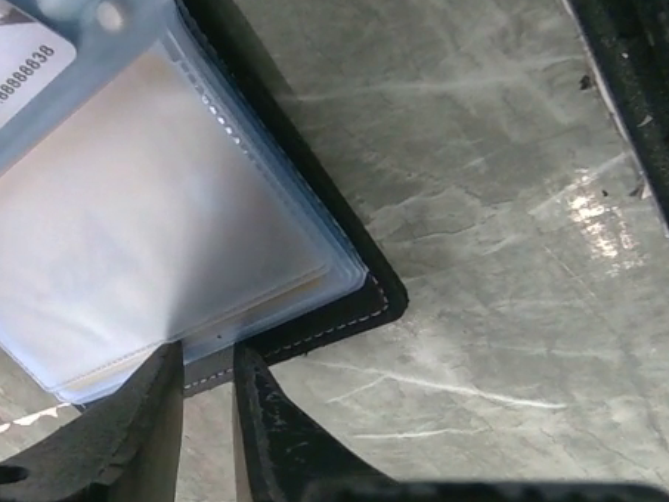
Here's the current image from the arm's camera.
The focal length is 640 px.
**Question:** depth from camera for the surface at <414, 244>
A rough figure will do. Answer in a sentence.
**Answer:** The depth is 13cm.

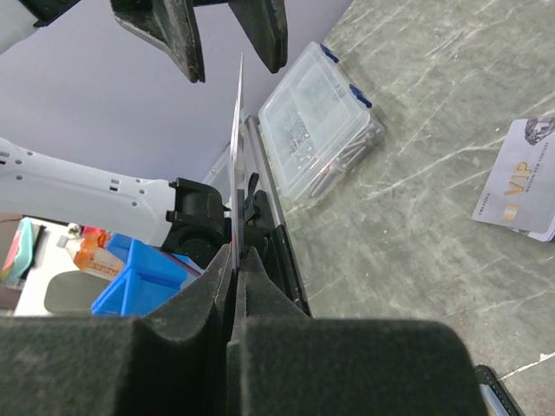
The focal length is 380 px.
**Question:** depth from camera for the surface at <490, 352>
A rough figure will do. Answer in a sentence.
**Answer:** The depth is 26cm.

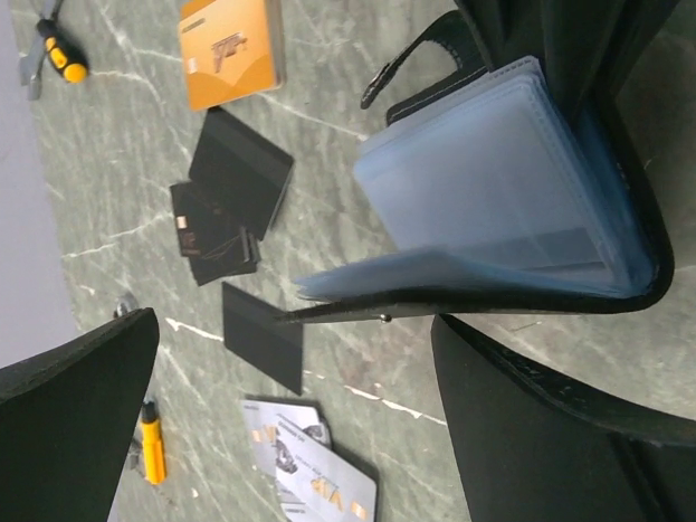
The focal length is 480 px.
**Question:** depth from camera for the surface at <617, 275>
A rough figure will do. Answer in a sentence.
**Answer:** The depth is 13cm.

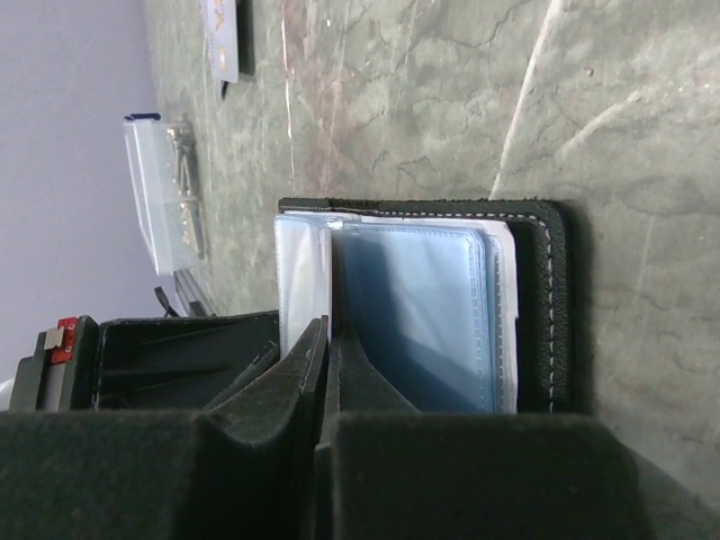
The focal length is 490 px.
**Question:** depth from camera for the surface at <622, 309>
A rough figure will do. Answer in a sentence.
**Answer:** The depth is 8cm.

